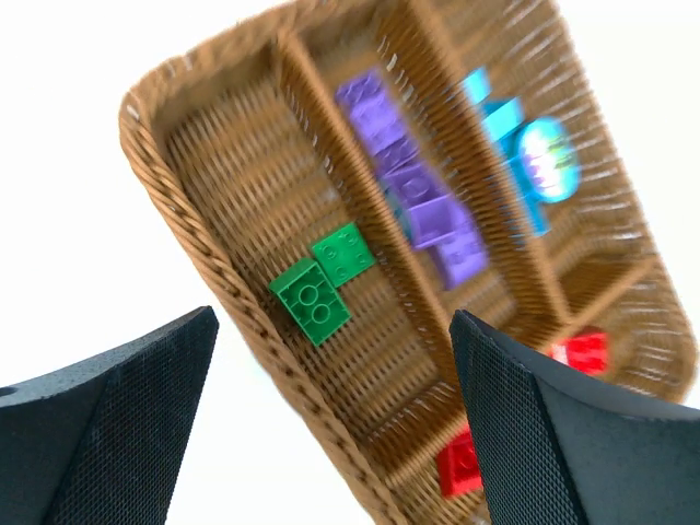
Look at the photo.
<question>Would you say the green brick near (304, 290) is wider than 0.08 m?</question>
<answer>No</answer>
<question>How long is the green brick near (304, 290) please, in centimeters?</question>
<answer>Approximately 5 cm.</answer>
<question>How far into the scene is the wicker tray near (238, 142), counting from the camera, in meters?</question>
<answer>The depth is 0.27 m.</answer>
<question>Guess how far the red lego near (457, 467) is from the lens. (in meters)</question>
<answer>Depth: 0.31 m.</answer>
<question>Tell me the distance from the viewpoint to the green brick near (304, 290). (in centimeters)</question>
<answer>I'd estimate 27 cm.</answer>
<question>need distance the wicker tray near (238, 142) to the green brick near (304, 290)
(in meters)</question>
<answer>0.10 m</answer>
